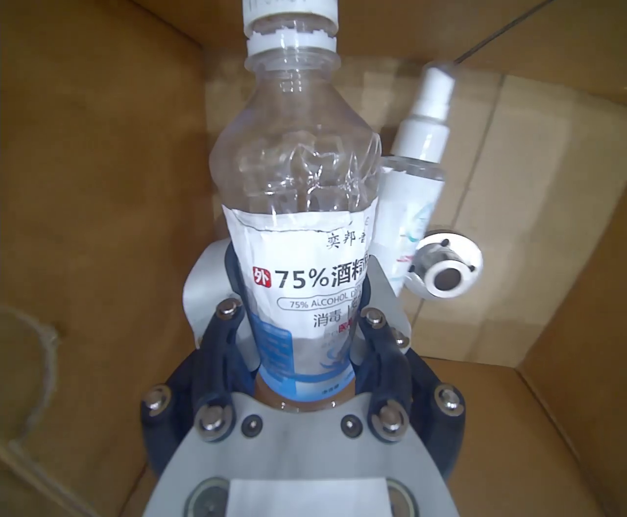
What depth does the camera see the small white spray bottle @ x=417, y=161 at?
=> Estimated at 13.3 centimeters.
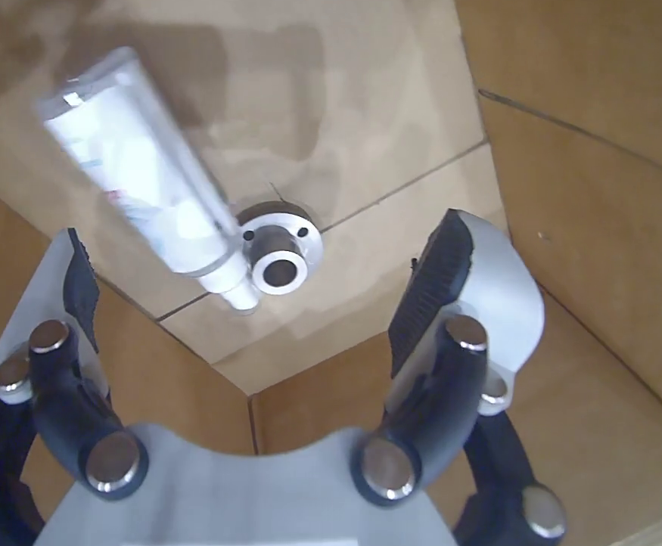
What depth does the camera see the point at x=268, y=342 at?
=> Estimated at 26.7 centimeters.
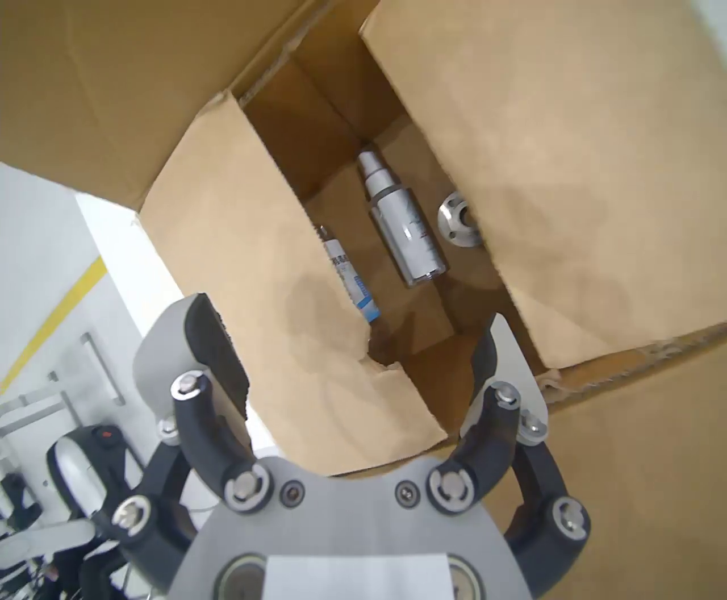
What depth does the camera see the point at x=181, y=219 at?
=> Estimated at 17.8 centimeters.
